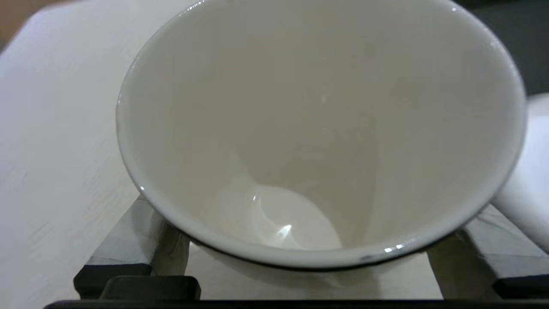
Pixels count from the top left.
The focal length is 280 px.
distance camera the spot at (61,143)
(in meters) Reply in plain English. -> The camera is 0.270 m from the spot at (61,143).
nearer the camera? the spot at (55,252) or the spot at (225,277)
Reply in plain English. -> The spot at (225,277), it seems.
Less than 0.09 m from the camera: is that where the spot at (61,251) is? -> no
